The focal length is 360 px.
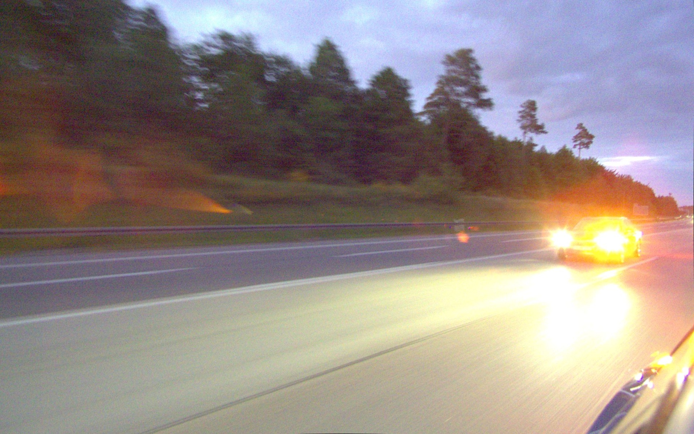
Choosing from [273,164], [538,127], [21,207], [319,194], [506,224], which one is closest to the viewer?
[21,207]

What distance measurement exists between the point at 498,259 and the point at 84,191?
1947cm

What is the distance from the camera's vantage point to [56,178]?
58.6 feet

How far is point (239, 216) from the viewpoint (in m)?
21.8

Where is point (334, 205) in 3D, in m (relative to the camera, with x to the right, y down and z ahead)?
(-0.61, -0.56, 27.39)

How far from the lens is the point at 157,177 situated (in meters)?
21.2

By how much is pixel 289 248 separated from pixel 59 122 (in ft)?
67.7

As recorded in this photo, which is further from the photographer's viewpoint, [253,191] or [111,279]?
[253,191]

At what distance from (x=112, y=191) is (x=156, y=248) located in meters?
6.63

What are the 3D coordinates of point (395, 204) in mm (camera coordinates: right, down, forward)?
(4885, -720, 32767)

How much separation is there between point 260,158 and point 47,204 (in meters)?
17.9

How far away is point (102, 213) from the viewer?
58.3 feet

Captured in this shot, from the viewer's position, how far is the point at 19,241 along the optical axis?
13.3 meters

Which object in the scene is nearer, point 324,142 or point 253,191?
point 253,191

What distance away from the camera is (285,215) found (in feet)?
78.1

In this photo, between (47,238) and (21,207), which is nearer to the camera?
(47,238)

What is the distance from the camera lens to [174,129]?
33162 mm

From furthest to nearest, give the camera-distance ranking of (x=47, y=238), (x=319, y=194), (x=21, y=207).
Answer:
(x=319, y=194) > (x=21, y=207) > (x=47, y=238)

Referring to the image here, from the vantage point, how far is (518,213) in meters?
45.6

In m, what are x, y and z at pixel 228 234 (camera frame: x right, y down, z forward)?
(-5.80, 1.05, 18.25)

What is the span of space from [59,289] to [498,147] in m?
74.5

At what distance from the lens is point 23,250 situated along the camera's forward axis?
12.7 metres

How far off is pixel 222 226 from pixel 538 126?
81207 millimetres
